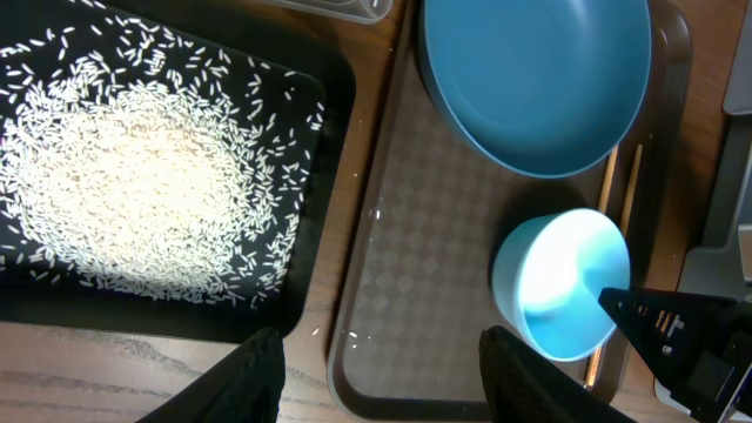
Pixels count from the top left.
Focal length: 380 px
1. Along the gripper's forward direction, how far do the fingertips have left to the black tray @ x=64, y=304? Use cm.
9.7cm in the pointing direction.
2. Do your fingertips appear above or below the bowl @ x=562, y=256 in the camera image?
In the camera image, the fingertips are below the bowl @ x=562, y=256.
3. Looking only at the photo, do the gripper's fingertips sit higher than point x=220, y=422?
Yes.
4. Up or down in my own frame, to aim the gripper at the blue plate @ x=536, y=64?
Go up.
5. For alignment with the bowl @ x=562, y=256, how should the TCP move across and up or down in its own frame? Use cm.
The gripper should go 16.4cm right and 11.3cm down.
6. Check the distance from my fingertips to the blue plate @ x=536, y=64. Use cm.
Distance is 30.7cm.
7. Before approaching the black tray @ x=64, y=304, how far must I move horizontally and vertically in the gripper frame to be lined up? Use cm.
Move the gripper 17.7cm left and 6.9cm down.
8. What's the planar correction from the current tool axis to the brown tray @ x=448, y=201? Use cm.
Move 5.6cm right and 5.5cm down.
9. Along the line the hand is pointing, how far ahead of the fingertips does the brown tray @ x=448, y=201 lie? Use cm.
20.8cm from the fingertips.
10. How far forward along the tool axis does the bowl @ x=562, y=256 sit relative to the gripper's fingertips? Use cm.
21.7cm ahead.
